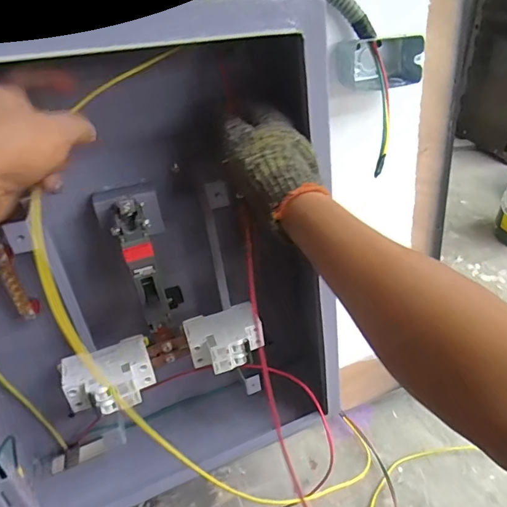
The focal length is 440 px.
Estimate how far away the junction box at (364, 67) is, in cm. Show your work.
Endpoints: (333, 66), (423, 60)
Actual size ≈ 10.6 cm
Size in the image = √((423 - 333)² + (66 - 60)²) = 90 px
Distance from the camera = focal length · actual size / size in the image = 440 · 10.6 / 90 = 51.8 cm
